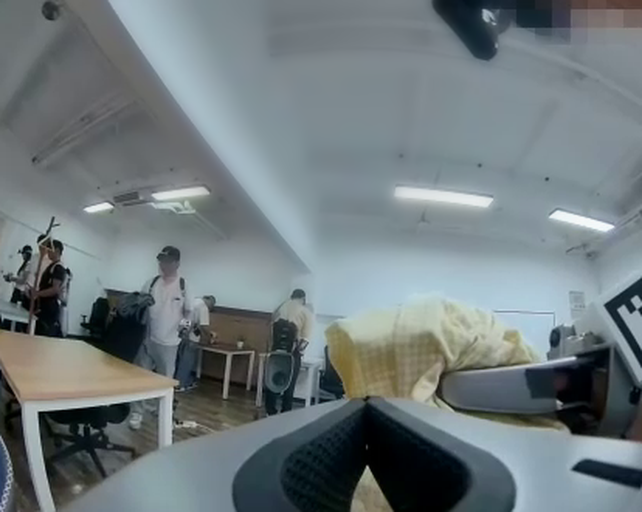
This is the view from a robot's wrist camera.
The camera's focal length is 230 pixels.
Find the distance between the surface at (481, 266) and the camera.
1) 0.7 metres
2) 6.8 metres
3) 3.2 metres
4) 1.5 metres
3) 3.2 metres

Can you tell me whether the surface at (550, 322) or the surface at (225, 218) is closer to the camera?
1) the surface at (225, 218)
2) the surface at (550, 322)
2) the surface at (550, 322)

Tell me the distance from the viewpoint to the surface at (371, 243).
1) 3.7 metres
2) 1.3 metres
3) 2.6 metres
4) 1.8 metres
1) 3.7 metres

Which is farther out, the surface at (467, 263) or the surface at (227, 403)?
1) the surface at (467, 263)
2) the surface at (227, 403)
1) the surface at (467, 263)

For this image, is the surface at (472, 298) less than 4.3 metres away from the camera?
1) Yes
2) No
1) Yes

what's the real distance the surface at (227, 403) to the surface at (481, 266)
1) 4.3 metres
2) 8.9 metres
1) 4.3 metres

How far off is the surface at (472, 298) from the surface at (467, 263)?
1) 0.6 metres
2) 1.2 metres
1) 0.6 metres

